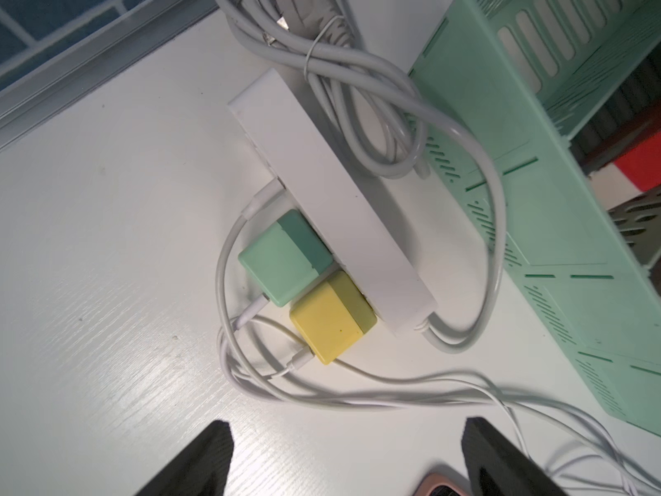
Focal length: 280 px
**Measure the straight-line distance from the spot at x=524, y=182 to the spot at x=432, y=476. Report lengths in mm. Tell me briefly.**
Straight line: 210 millimetres.

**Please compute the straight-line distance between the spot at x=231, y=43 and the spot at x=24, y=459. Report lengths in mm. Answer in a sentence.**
That's roughly 274 millimetres.

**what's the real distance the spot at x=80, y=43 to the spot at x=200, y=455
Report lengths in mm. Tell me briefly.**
Approximately 239 millimetres.

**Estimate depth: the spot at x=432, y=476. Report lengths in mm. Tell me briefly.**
Looks like 204 millimetres.

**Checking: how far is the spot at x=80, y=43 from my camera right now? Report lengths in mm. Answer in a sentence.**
I'd estimate 189 millimetres.

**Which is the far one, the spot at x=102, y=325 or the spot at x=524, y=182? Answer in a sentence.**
That would be the spot at x=102, y=325.

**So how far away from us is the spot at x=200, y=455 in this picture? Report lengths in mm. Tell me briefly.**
Somewhere near 73 millimetres.

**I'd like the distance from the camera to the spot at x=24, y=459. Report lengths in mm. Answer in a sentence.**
It's 175 millimetres away.

